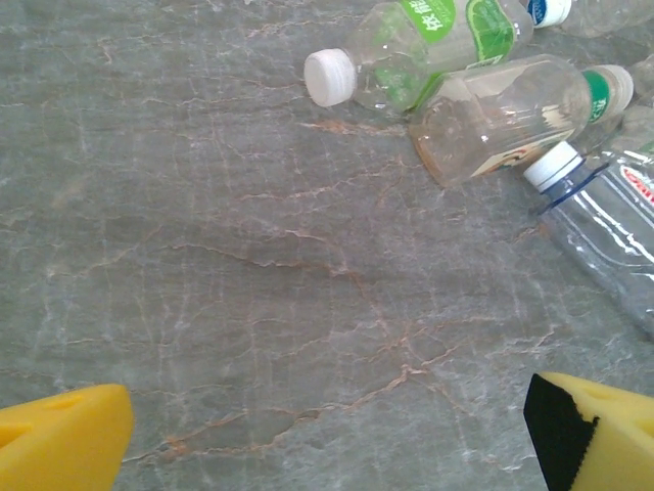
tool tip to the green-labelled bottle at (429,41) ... 22.7 cm
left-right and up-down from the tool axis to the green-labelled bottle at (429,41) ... right 6.1 cm; up 7.8 cm
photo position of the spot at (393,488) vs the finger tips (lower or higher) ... lower
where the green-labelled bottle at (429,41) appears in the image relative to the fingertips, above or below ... above
